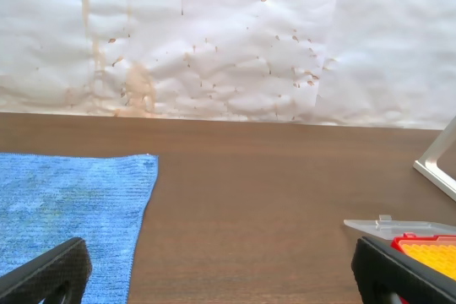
In an unaltered print of this photo, which half, right or left, should you tell a friend to check for the part of the cloth at <43, 210>?
left

Between the tip box at <448, 252> and the image centre, which has the larger pixel x-coordinate, the object or the centre?
the object

